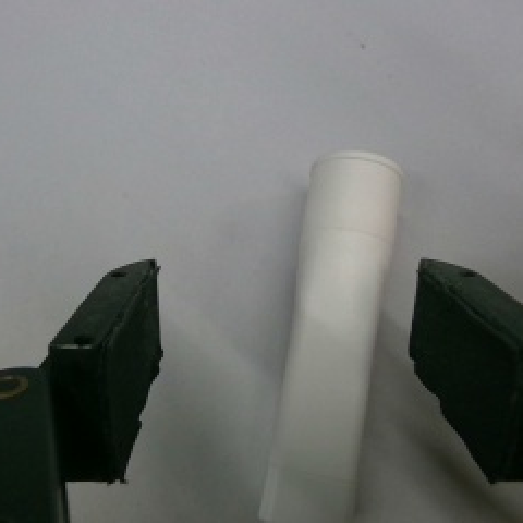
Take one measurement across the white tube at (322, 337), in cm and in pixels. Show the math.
True size ≈ 1.8 cm
Endpoints: (293, 333), (372, 345)
Size in pixels = √((372 - 293)² + (345 - 333)²) = 80 px
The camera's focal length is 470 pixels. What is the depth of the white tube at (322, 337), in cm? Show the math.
Depth = focal length · true size / size in pixels = 470 · 1.8 / 80 = 10.6 cm
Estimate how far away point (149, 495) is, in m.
0.120
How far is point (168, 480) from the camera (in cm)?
12.0
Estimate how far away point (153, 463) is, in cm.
12.2
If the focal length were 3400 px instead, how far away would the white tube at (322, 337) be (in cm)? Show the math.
Depth = focal length · true size / size in pixels = 3400 · 1.8 / 80 = 76.5 cm
